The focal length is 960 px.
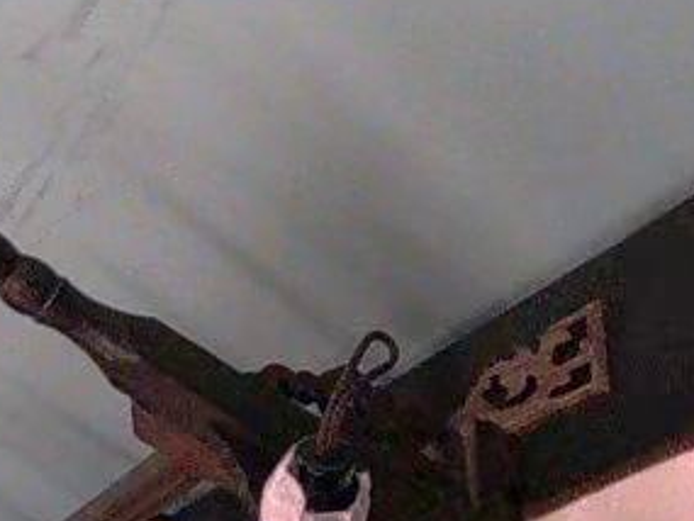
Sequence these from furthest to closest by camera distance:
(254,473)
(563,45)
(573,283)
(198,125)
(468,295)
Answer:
(468,295)
(573,283)
(198,125)
(563,45)
(254,473)

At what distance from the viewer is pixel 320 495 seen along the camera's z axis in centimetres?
13.2

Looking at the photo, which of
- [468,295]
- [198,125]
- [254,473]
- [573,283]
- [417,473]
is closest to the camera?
[254,473]

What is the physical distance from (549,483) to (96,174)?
181mm

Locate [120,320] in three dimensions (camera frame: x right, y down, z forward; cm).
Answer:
(-5.2, 1.4, 21.6)

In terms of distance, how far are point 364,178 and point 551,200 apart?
0.06 meters

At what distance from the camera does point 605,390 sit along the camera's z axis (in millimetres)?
290

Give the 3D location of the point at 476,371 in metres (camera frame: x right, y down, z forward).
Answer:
(0.045, 0.040, 0.350)

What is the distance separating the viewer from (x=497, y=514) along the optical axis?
0.28 meters

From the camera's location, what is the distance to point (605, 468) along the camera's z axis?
27.5 cm

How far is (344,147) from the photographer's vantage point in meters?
0.32

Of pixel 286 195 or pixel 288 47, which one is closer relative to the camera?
pixel 288 47

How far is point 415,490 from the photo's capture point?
0.858ft

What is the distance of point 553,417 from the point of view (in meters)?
0.30

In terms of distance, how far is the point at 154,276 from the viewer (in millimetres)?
367

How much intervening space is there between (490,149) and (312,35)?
0.07 m

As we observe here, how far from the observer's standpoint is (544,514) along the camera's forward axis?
282mm

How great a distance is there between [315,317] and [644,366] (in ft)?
0.43

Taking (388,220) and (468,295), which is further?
(468,295)

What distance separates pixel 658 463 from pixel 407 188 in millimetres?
120

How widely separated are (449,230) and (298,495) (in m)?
0.22

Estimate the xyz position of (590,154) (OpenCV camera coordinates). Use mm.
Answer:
(76, -33, 315)

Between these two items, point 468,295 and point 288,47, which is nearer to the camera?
point 288,47
